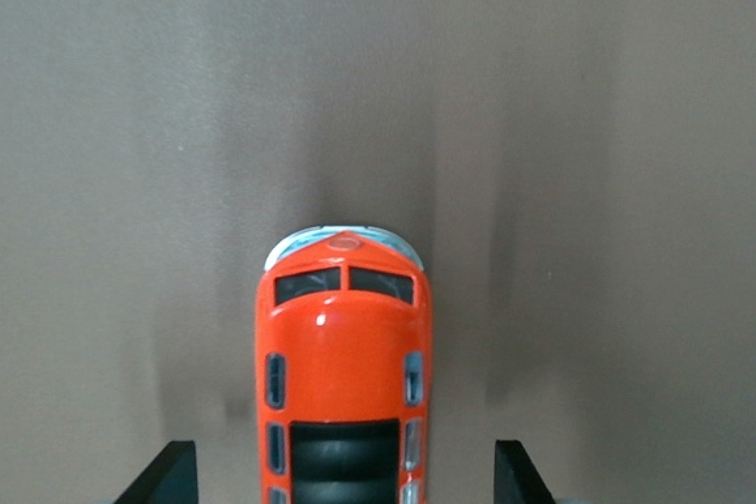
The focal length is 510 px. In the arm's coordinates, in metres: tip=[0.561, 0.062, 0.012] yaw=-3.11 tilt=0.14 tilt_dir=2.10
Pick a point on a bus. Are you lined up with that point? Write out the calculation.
Bus: pixel (346, 358)
Going straight down, the gripper lands at: (347, 450)
Error right in the picture ≈ 0.001 m
Error up in the picture ≈ 0.046 m
Picture right, in the arm's axes = (cos(yaw), sin(yaw)) = (cos(-3.11), sin(-3.11)) = (-1.000, -0.032)
Picture up, in the arm's axes = (-sin(yaw), cos(yaw)) = (0.032, -1.000)
Move = error right × picture right + error up × picture up = 0.001 × (-1.000, -0.032) + 0.046 × (0.032, -1.000) = (0.000, -0.046) m
New position = tip + move = (0.561, 0.062) + (0.000, -0.046) = (0.561, 0.016) m
Distance to move = √(0.000² + (-0.046)²) = 0.046 m
Lined up (within 0.02 m)? 0.046 ≥ 0.02, so no
